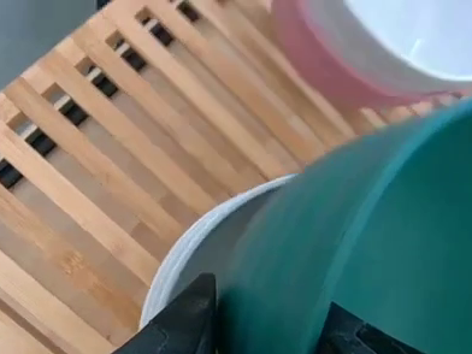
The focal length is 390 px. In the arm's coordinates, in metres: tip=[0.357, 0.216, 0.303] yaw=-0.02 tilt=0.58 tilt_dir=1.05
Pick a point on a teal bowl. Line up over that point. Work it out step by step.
Teal bowl: at (420, 229)
Spot straight below the gripper: (247, 288)
Gap right in the image: about 0.088 m
Gap up in the image: about 0.023 m
Image right, in the arm's axes = (cos(yaw), sin(yaw)) = (cos(-0.02), sin(-0.02)) = (1.000, -0.020)
Image up, in the arm's axes = (-sin(yaw), cos(yaw)) = (0.020, 1.000)
Move = gap right * image right + gap up * image up = 0.088 * (1.000, -0.020) + 0.023 * (0.020, 1.000) = (0.088, 0.021) m
Target = tip + move = (0.357, 0.216) + (0.088, 0.021) = (0.445, 0.237) m
Length of the move = sqrt(0.088^2 + 0.021^2) = 0.090 m
Lined up to begin with (within 0.02 m)? 0.090 >= 0.02, so no
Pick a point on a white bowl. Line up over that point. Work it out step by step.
White bowl: at (423, 46)
Spot straight below the gripper: (247, 288)
Gap right in the image: about 0.162 m
Gap up in the image: about 0.155 m
Image right, in the arm's axes = (cos(yaw), sin(yaw)) = (cos(-0.02), sin(-0.02)) = (1.000, -0.020)
Image up, in the arm's axes = (-sin(yaw), cos(yaw)) = (0.020, 1.000)
Move = gap right * image right + gap up * image up = 0.162 * (1.000, -0.020) + 0.155 * (0.020, 1.000) = (0.165, 0.152) m
Target = tip + move = (0.357, 0.216) + (0.165, 0.152) = (0.522, 0.368) m
Length of the move = sqrt(0.165^2 + 0.152^2) = 0.224 m
Lined up to begin with (within 0.02 m)? 0.224 >= 0.02, so no
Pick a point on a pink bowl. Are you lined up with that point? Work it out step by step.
Pink bowl: at (319, 65)
Spot straight below the gripper: (247, 288)
Gap right in the image: about 0.079 m
Gap up in the image: about 0.124 m
Image right, in the arm's axes = (cos(yaw), sin(yaw)) = (cos(-0.02), sin(-0.02)) = (1.000, -0.020)
Image up, in the arm's axes = (-sin(yaw), cos(yaw)) = (0.020, 1.000)
Move = gap right * image right + gap up * image up = 0.079 * (1.000, -0.020) + 0.124 * (0.020, 1.000) = (0.081, 0.122) m
Target = tip + move = (0.357, 0.216) + (0.081, 0.122) = (0.438, 0.338) m
Length of the move = sqrt(0.081^2 + 0.122^2) = 0.146 m
Lined up (within 0.02 m)? 0.146 >= 0.02, so no
